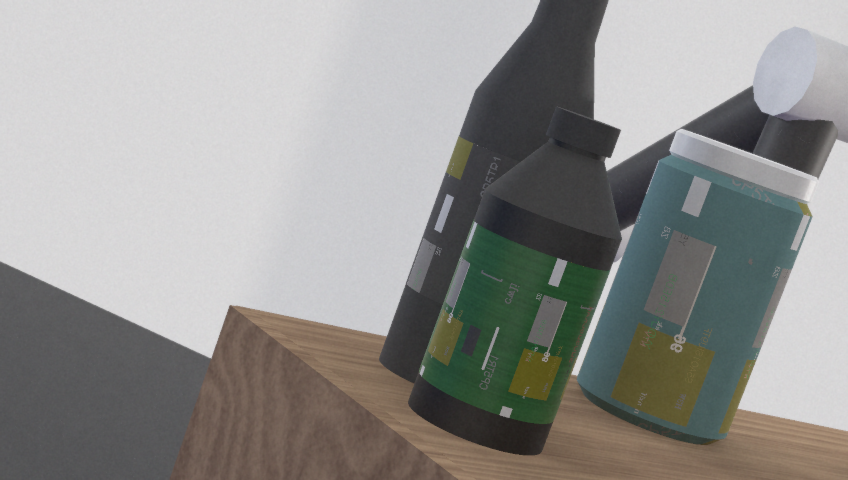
Any idea how far the spot at pixel (798, 467) is from the bottle near (524, 293), in millimeters? Just the number.
Answer:
286
Distance of the jar near (697, 289) from the lens, in millimeters? Just the number.
Answer:
818
Range to the bottle near (524, 293), in millimeters? Just the number.
Answer:
670
